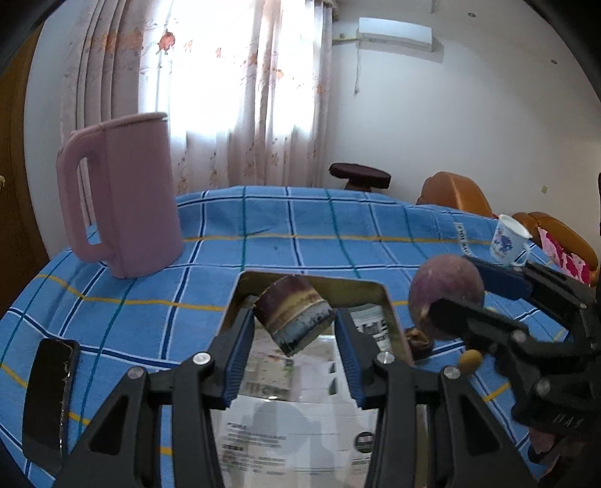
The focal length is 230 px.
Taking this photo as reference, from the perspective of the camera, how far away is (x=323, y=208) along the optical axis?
401mm

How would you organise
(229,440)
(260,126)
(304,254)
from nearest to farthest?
(229,440) < (304,254) < (260,126)

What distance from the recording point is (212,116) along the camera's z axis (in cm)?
96.5

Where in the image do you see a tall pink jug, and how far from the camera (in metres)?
(127, 195), 0.218 metres

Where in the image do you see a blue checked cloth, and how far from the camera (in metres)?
(300, 232), 0.379 metres

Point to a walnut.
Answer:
[419,337]

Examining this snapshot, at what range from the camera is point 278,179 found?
5.726ft

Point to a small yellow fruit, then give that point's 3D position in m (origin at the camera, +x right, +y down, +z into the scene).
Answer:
(470, 359), at (0.179, 0.104, 0.165)

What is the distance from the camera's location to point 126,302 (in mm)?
219

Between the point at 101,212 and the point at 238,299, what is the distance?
0.21m

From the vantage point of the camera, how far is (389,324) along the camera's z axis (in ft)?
0.65

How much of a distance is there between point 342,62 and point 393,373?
285.4cm

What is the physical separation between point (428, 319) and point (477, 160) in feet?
9.01

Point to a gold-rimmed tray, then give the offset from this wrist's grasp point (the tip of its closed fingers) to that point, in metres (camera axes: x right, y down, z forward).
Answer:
(390, 311), offset (0.091, 0.016, 0.067)

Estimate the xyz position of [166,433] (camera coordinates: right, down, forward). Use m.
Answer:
(-0.091, 0.126, 0.109)

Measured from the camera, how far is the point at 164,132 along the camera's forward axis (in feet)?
0.76

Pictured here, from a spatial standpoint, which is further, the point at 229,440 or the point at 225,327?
the point at 225,327

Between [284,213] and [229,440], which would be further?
[284,213]

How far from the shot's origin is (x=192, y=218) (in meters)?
0.38

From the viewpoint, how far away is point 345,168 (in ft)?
6.70

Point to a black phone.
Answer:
(48, 398)

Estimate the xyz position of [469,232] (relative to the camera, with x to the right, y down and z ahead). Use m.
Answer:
(0.416, -0.058, 0.425)

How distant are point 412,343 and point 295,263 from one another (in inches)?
7.44
